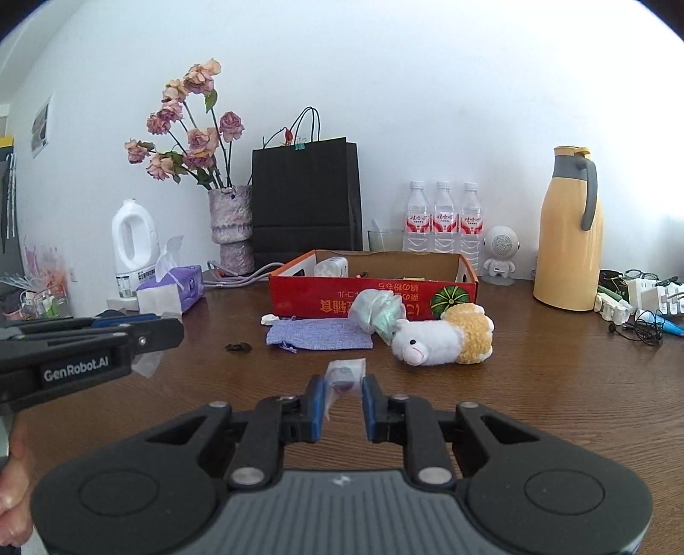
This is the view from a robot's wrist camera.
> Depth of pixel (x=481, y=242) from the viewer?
Roughly 27.0 inches from the viewpoint.
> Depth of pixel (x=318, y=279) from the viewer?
Roughly 19.3 inches from the viewpoint.
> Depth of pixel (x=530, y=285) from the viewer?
Roughly 25.9 inches from the viewpoint.
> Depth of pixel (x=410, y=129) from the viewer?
Roughly 26.7 inches from the viewpoint.
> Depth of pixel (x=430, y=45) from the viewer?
Roughly 22.6 inches from the viewpoint.
